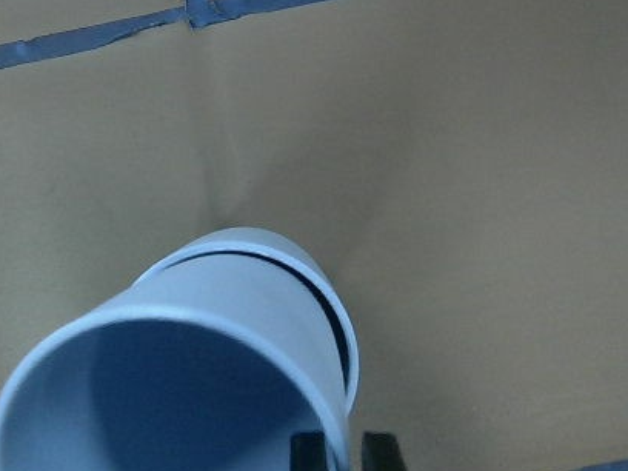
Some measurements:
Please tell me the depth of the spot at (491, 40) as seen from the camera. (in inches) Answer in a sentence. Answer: The z-distance from the camera to the spot at (491, 40) is 12 in.
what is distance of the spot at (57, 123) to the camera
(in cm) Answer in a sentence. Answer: The spot at (57, 123) lies at roughly 31 cm from the camera.
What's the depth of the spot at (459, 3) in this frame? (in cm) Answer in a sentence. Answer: Measured from the camera, the spot at (459, 3) is 30 cm away.
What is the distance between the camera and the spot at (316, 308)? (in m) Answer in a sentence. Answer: The z-distance from the camera to the spot at (316, 308) is 0.25 m.
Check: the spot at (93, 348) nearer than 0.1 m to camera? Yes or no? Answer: no
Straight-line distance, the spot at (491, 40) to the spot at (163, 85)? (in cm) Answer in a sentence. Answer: The estimated distance from the spot at (163, 85) to the spot at (491, 40) is 14 cm.
